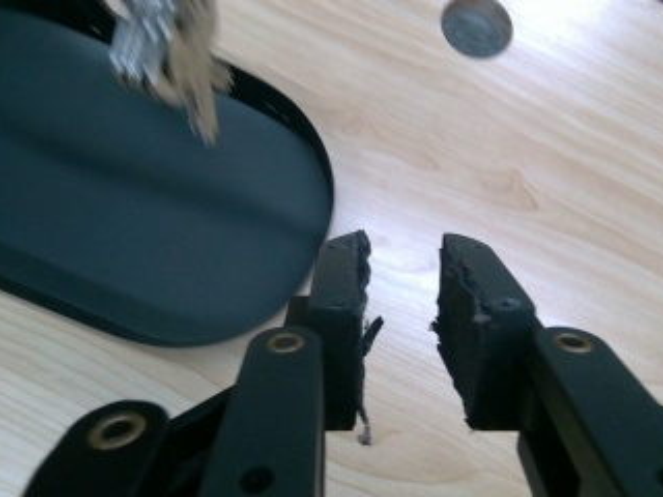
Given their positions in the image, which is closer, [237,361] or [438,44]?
[237,361]

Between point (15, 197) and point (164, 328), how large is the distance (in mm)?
111

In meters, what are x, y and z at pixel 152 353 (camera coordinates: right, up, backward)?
(-0.096, -0.056, -0.250)

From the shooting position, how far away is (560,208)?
273 millimetres

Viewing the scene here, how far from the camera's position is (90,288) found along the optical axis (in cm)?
25.4

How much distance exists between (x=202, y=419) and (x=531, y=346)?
5.2 centimetres

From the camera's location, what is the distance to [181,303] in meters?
0.254

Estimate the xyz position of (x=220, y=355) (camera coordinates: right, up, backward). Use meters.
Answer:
(-0.060, -0.058, -0.251)

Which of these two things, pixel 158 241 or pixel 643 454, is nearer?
pixel 643 454

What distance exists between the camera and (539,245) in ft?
0.880

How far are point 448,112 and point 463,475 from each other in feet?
0.706

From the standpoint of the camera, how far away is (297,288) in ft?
0.846

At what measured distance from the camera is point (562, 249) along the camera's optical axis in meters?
0.268

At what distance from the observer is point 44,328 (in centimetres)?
25.1

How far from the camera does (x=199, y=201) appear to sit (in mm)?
263

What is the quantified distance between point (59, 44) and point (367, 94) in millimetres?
184

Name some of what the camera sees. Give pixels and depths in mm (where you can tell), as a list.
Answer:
- tray (83, 195): 262 mm
- keys (160, 52)

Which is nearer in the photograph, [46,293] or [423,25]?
[46,293]
